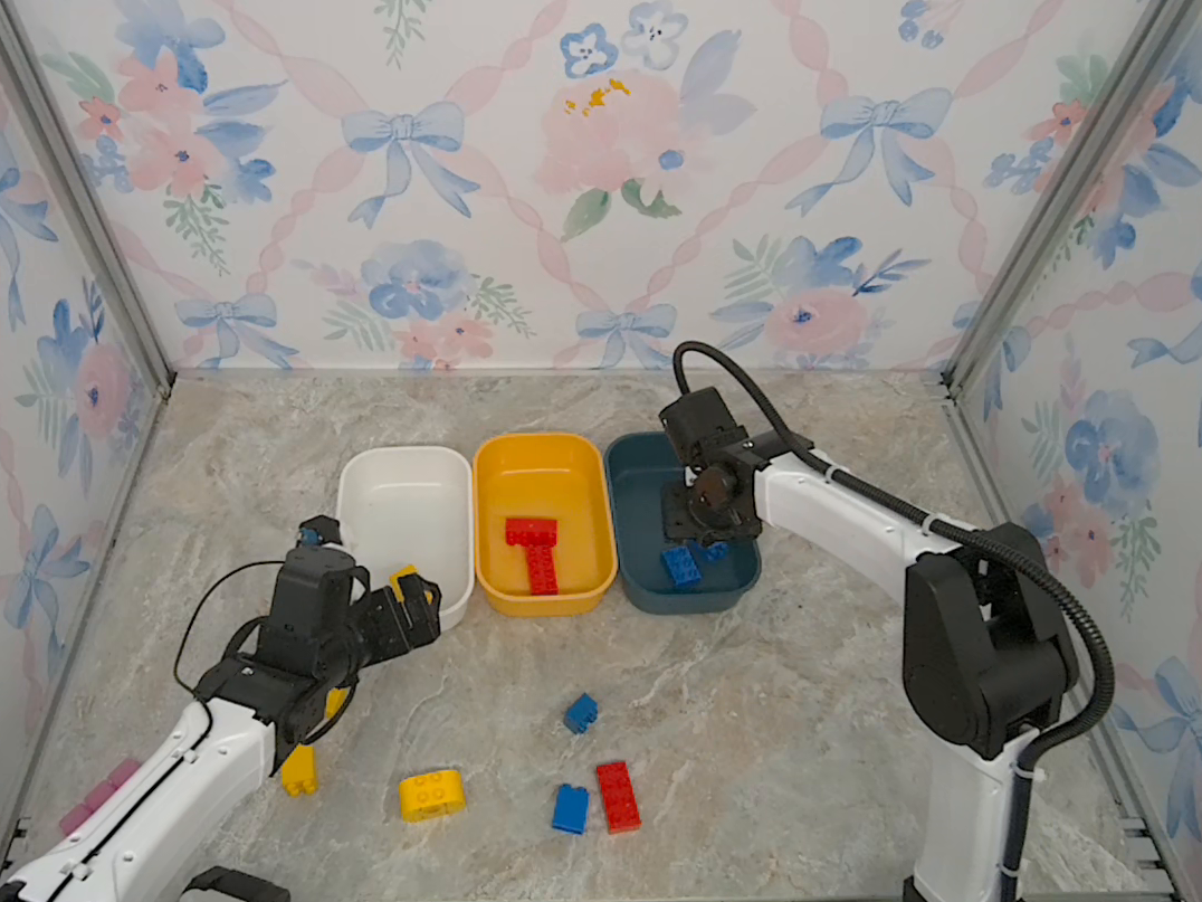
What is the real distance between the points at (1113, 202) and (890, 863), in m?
0.78
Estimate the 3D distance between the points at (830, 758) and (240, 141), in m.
0.96
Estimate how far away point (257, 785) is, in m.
0.58
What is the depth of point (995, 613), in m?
0.59
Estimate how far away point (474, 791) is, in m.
0.86
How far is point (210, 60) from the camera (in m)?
0.92
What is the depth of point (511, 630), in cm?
97.5
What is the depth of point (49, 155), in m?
0.95
